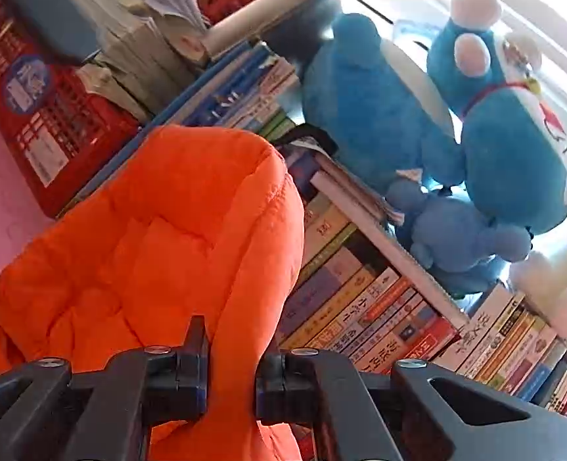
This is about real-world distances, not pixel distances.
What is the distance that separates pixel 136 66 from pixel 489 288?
41.3cm

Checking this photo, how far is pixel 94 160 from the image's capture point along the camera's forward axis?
18.59 inches

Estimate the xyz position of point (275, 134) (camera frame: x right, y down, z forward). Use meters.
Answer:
(-0.007, -0.095, 0.483)

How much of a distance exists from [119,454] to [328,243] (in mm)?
404

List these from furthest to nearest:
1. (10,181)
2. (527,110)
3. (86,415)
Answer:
(10,181) > (527,110) > (86,415)

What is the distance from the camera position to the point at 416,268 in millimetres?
419

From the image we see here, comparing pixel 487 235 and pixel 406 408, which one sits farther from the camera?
pixel 487 235

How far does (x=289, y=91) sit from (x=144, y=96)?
0.500ft

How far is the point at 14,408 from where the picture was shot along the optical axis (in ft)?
0.220

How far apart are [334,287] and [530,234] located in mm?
193

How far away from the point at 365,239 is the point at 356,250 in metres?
0.014

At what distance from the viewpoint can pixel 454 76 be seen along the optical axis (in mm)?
449

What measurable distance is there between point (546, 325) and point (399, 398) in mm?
407

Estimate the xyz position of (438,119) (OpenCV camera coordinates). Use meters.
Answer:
(0.155, -0.108, 0.461)

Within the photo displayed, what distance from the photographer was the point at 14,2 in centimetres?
9.2

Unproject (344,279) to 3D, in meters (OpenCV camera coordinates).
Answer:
(0.058, 0.046, 0.465)

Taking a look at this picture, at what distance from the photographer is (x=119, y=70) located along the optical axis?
454 mm

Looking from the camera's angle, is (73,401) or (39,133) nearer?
(73,401)

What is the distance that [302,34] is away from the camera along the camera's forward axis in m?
0.493

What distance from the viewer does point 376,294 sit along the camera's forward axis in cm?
43.9

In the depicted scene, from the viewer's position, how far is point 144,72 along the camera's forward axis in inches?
18.70

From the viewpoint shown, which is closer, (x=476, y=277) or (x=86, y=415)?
(x=86, y=415)

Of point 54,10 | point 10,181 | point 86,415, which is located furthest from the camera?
point 10,181
